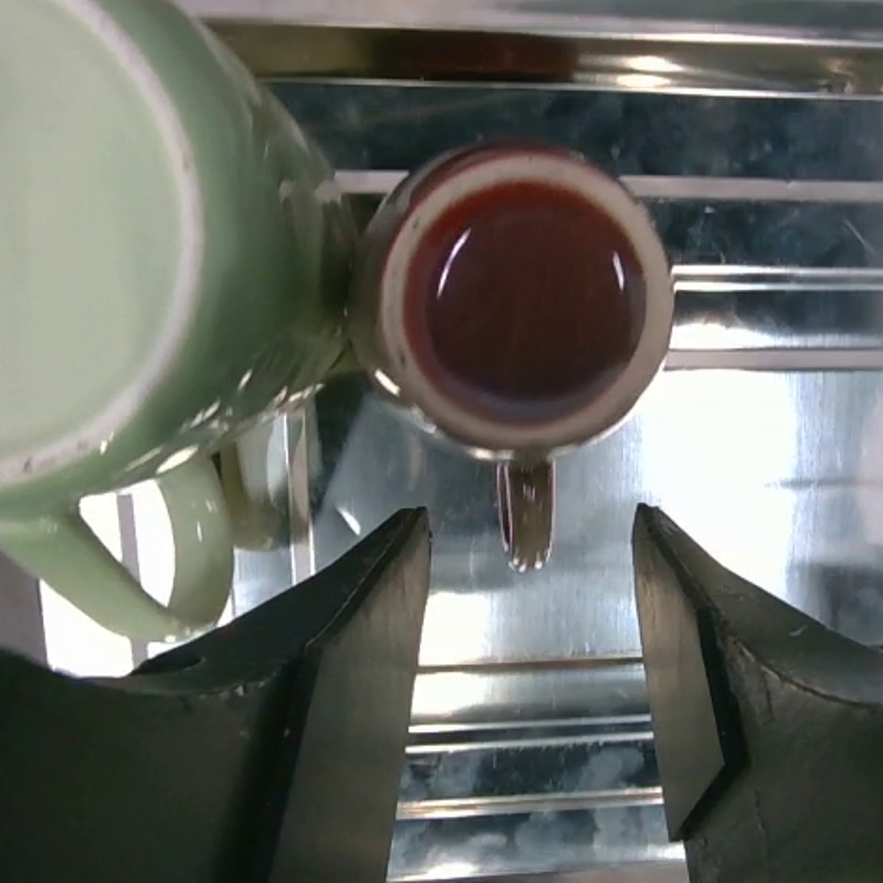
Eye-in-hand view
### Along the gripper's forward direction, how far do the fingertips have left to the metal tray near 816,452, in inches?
approximately 1.8 inches

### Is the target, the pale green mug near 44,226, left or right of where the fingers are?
left

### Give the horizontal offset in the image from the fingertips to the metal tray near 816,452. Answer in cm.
right: 7.9 centimeters

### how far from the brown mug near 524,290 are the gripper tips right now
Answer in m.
approximately 0.063 meters

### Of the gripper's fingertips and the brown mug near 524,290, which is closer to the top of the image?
the brown mug near 524,290

